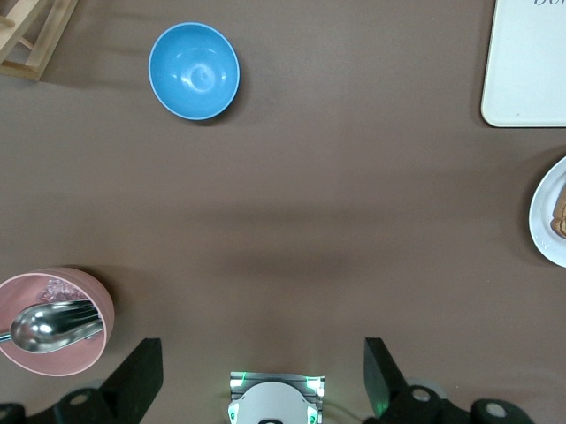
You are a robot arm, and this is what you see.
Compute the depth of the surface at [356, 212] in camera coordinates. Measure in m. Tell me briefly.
0.604 m or so.
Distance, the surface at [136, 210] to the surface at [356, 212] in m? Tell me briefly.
Somewhere around 0.390 m.
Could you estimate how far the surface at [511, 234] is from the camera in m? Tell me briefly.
About 0.611 m from the camera.
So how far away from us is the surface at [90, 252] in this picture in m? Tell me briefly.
0.631 m or so.
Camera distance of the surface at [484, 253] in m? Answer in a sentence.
That's 0.621 m.
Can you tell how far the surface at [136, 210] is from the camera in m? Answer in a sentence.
It's about 0.608 m away.
